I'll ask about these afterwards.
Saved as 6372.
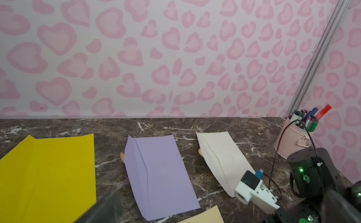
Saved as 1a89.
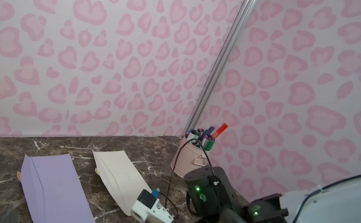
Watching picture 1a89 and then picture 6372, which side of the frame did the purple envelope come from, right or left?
left

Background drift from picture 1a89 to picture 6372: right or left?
right

